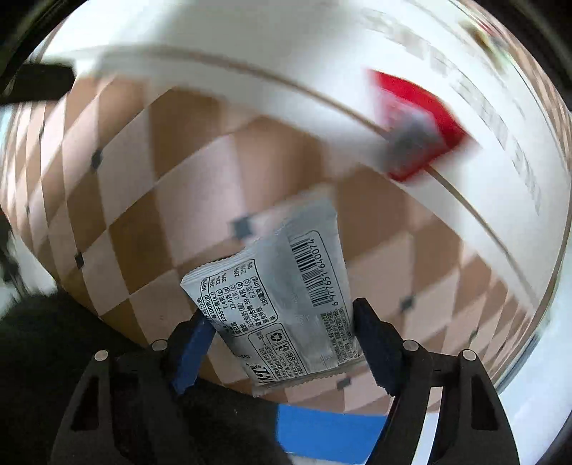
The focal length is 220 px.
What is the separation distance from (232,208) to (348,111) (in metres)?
0.09

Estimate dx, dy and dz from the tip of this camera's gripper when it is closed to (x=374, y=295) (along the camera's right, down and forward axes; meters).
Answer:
(0.060, -0.001, 0.012)

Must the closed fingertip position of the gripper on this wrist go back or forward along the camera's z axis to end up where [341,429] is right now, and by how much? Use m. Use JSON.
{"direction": "forward", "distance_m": 0.366}

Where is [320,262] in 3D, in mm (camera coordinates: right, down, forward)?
(14, 8, 92)

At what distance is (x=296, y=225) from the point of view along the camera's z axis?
0.09m

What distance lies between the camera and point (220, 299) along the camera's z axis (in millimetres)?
97

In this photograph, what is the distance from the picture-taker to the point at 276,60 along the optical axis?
98 mm

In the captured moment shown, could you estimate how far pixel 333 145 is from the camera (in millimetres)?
113

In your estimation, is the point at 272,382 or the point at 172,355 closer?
the point at 172,355

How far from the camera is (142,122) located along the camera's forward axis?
10.6 cm

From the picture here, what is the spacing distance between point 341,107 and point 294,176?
1.99 inches

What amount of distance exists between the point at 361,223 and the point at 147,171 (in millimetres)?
139

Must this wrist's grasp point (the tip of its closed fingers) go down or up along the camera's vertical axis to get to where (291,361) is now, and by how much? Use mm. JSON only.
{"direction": "down", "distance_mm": 28}

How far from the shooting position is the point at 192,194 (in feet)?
0.40

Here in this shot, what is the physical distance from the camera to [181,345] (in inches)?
2.90

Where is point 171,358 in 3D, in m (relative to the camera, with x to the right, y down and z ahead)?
(-0.043, 0.043, 0.067)

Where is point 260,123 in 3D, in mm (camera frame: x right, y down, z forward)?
(-15, -67, 110)

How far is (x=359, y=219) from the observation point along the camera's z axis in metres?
0.13

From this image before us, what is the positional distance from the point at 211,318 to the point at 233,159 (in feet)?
0.28

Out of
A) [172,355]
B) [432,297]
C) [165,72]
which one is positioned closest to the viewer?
[172,355]

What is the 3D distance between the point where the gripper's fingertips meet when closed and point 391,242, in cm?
7.6

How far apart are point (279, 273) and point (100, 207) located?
0.15m

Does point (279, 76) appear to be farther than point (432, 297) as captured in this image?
No

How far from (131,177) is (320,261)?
0.13 metres

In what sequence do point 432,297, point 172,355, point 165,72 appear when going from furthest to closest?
point 432,297, point 165,72, point 172,355

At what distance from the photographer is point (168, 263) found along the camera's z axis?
0.442 feet
